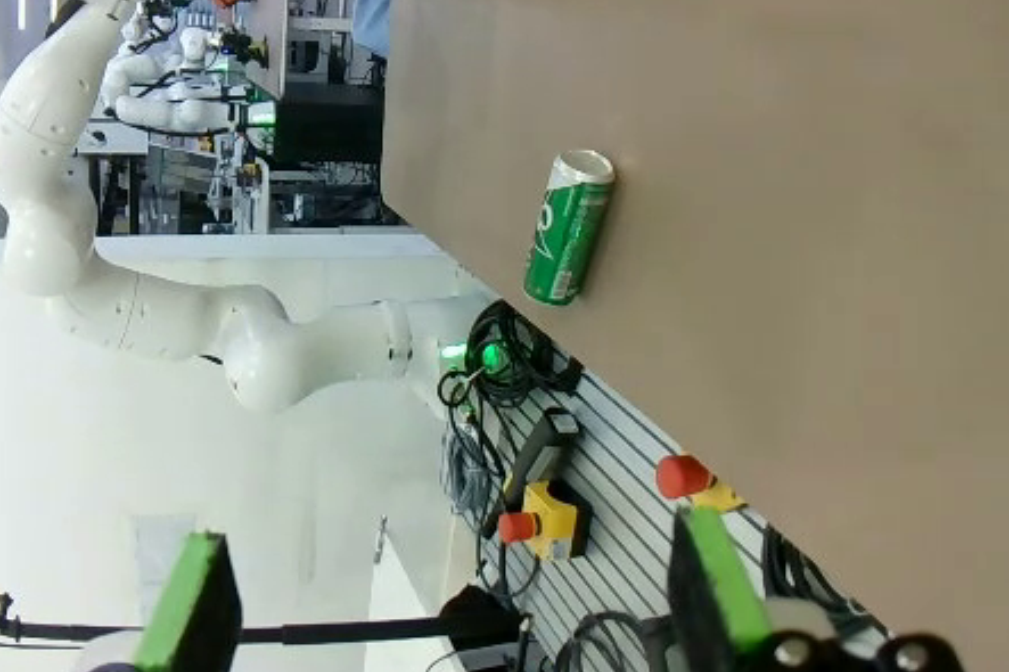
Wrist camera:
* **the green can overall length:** 140 millimeters
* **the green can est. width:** 51 millimeters
